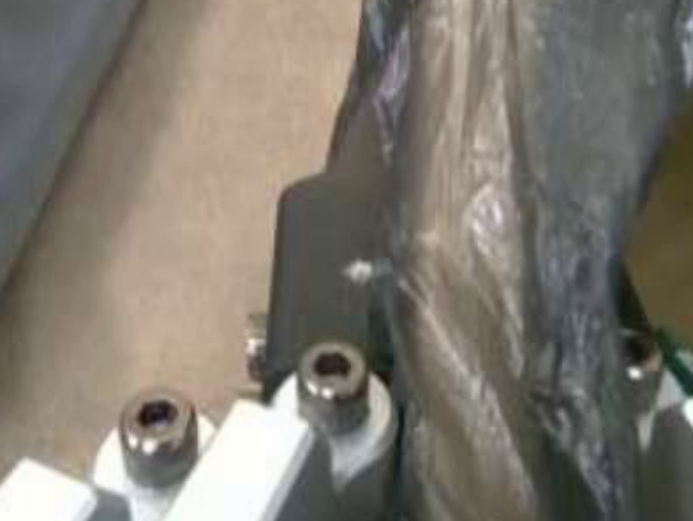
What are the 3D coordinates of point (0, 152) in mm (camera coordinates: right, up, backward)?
(-205, 48, -512)

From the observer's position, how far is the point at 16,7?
20.28 inches

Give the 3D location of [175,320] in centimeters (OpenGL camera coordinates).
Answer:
(-11.9, -3.2, -61.4)

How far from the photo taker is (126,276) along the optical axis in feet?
2.086

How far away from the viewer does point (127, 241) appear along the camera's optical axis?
653mm

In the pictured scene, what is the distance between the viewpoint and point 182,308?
0.617 metres

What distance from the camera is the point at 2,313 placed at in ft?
2.066

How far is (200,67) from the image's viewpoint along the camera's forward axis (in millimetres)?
738

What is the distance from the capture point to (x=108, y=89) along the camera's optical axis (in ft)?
2.408

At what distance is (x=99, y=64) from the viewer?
635mm

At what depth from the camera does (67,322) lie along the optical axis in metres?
0.620
